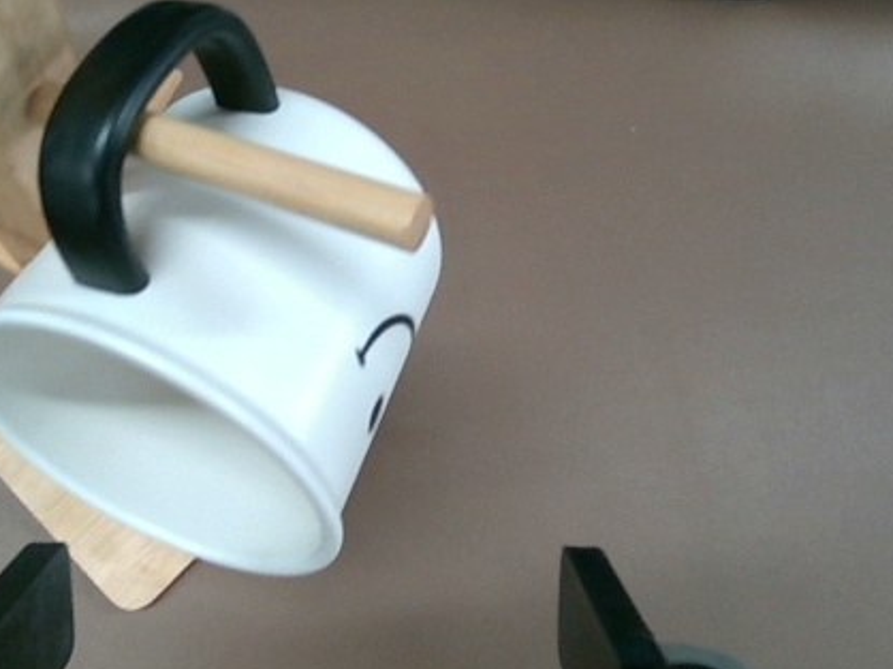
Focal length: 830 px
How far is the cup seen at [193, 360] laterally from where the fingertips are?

Left by 22 millimetres.

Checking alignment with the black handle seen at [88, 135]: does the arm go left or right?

Left.

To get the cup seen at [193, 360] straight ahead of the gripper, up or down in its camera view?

Up.

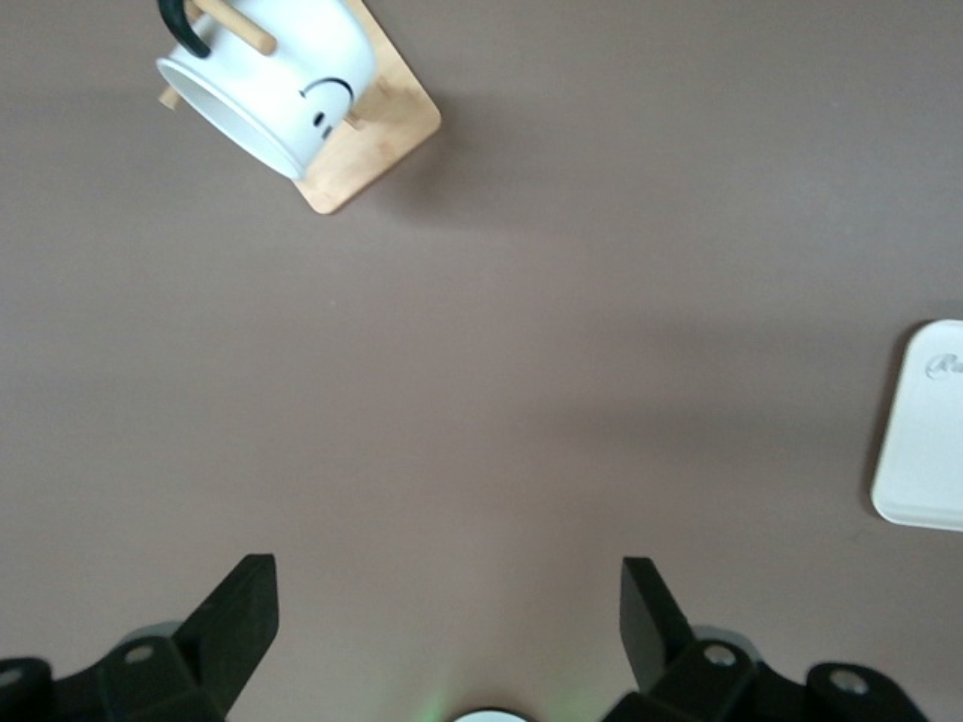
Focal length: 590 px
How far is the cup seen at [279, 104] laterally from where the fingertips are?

Left by 101 millimetres.

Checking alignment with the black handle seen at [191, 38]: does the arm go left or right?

Left.

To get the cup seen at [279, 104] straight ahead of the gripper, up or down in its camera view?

Up.

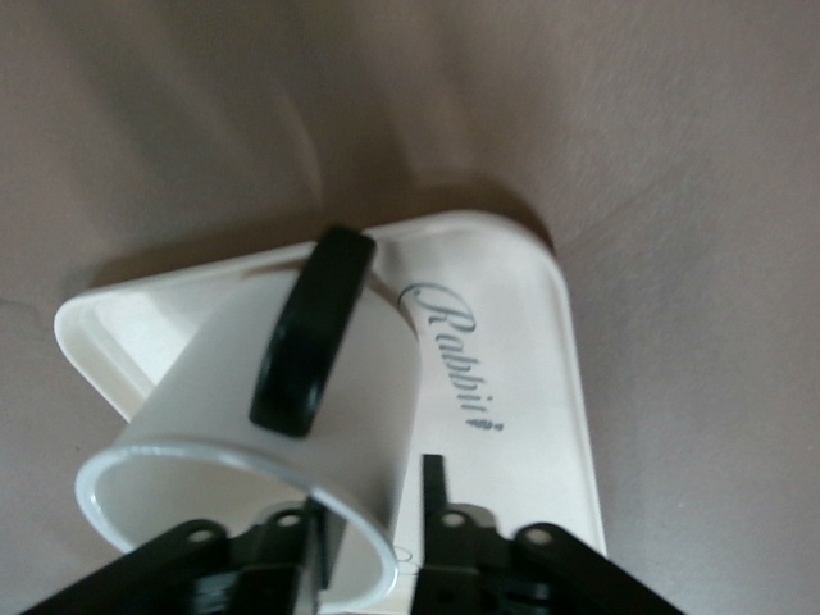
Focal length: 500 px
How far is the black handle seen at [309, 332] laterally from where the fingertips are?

Left by 14 millimetres.

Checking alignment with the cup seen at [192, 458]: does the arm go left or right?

Left.

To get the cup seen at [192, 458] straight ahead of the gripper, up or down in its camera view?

Up.

